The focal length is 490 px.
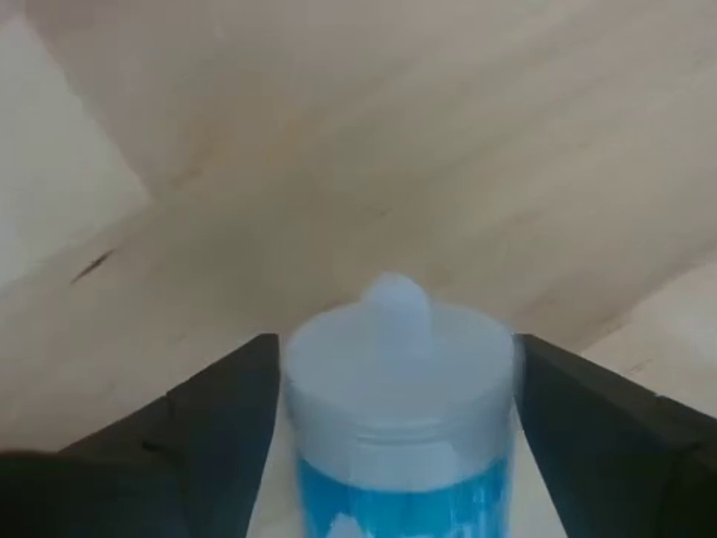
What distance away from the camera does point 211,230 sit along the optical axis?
10.8 centimetres

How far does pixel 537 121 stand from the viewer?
4.66 inches

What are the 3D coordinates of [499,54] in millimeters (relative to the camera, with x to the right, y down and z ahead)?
(32, -49, 111)

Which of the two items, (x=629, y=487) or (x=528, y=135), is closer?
(x=629, y=487)

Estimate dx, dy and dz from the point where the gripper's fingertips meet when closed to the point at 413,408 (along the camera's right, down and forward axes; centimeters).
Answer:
(0.1, 0.7, -1.7)

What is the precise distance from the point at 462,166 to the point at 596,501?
75mm

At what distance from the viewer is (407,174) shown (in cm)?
11.5

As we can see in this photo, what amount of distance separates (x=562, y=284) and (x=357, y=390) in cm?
7.2

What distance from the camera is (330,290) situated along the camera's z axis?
0.392ft

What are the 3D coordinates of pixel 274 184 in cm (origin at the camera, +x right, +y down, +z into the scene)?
(-1.9, -1.9, 10.8)

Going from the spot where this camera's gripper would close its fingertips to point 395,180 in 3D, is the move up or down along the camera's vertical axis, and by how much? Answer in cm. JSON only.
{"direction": "up", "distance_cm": 4.0}

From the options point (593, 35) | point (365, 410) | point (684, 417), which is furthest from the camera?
point (593, 35)

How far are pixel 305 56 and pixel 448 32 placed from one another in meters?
0.03

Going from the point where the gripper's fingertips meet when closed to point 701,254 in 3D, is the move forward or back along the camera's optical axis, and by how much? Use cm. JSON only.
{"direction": "forward", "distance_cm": 3.5}

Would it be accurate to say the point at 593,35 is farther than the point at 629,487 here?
Yes

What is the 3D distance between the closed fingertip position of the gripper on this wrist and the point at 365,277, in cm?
2.2

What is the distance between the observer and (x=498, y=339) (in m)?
0.11

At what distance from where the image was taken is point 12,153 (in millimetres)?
94

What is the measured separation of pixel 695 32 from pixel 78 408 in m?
0.18

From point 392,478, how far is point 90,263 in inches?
3.05

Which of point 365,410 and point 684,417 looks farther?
point 365,410

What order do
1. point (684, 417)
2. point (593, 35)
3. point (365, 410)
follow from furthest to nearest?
point (593, 35), point (365, 410), point (684, 417)

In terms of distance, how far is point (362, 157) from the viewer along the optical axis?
11.1 cm

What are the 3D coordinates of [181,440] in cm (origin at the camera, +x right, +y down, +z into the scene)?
(-2.2, 2.2, 6.0)

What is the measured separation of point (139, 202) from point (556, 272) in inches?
4.21

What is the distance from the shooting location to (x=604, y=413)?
0.07 m

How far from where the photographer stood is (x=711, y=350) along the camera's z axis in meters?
0.16
